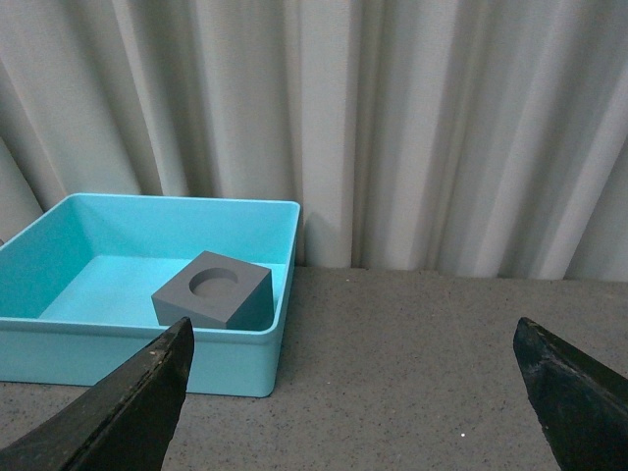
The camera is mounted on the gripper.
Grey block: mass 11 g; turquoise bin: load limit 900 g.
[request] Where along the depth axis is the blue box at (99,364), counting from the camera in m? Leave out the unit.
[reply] 0.365
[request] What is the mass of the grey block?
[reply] The grey block has a mass of 11 g.
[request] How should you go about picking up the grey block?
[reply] Lower the open fingers over it, grip it by two opposite sides, and lift it straight up so it clears the walls around it.
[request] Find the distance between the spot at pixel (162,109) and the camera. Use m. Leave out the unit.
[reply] 0.472
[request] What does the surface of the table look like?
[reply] It is a dull grey-brown with fine speckles and a few small light flecks.
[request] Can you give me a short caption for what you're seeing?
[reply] A grey block with a round recess rests in a turquoise bin in front of a pale curtain.
